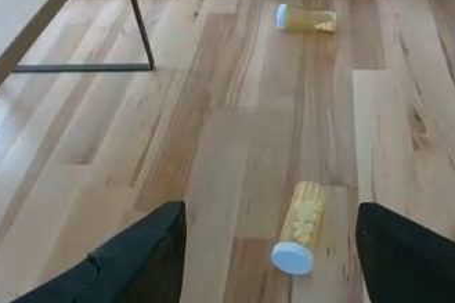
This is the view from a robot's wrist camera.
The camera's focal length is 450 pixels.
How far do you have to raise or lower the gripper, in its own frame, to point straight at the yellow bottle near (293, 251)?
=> 10cm down
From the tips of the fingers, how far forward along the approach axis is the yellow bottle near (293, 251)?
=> 14cm
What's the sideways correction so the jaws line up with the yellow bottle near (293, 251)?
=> 2cm right
